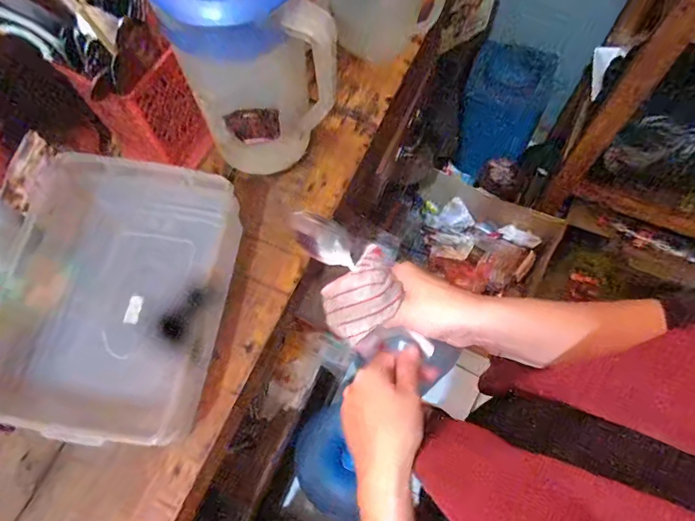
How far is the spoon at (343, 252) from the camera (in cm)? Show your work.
Edge pixels: (290, 221), (433, 346)
True size across the view ≈ 16.8 cm
Size in the image = √((433 − 290)² + (346 − 221)²) = 190 px
Focal length ≈ 440 px
Distance from the camera = focal length × true size ÷ size in the image = 440 × 16.8 ÷ 190 = 38.9 cm
